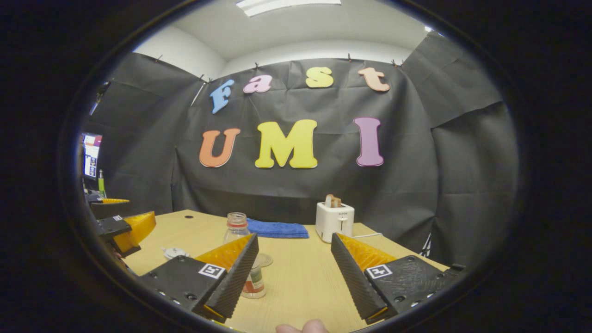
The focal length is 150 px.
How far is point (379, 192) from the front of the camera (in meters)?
0.637

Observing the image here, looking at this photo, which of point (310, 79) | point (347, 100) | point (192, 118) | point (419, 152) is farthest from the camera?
point (192, 118)

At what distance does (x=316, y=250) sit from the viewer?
43.3cm

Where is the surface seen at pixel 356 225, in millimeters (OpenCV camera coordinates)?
(296, 317, 654)

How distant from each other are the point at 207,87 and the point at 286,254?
173.4cm

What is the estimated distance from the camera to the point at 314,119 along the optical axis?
2.591 feet

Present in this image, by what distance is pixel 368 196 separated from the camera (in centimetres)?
65.8

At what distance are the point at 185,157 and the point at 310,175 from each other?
0.949m

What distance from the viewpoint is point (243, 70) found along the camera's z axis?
1.069 m

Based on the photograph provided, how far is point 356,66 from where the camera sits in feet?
2.818

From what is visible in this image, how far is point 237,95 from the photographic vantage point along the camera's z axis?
97.2 cm

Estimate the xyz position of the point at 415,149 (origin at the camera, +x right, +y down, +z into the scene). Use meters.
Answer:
(0.639, -0.126, 0.610)

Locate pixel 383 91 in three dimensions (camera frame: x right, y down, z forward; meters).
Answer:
(0.581, -0.604, 0.750)

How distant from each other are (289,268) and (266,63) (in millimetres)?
1746

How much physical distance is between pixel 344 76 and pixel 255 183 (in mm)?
1043

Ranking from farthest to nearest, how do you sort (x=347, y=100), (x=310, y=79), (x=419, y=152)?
1. (x=310, y=79)
2. (x=347, y=100)
3. (x=419, y=152)

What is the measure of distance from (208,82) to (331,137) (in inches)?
60.82

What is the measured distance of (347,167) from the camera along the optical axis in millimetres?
690

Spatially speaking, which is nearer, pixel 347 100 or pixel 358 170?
pixel 358 170

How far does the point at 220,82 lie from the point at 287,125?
1.050 meters

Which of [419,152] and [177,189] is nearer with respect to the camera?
[419,152]

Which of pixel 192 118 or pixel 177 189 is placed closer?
pixel 177 189

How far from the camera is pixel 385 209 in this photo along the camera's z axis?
0.615m
